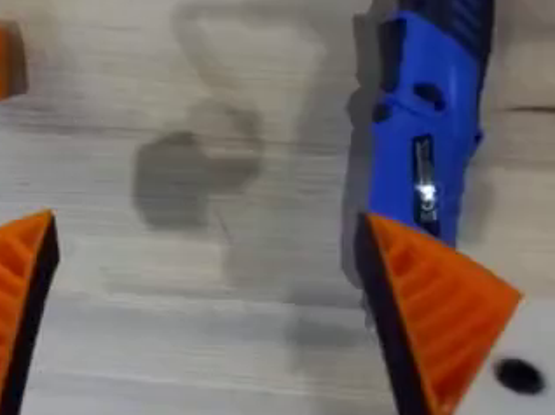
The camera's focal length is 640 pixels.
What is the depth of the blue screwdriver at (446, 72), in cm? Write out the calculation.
True span ≈ 4.8 cm
Edges: (382, 65), (485, 77)
Span in pixels = √((485 − 382)² + (77 − 65)²) = 104 px
Depth = focal length × true span ÷ span in pixels = 640 × 4.8 ÷ 104 = 29.5 cm
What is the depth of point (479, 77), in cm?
30.7
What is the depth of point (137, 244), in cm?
36.9
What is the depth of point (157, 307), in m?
0.38
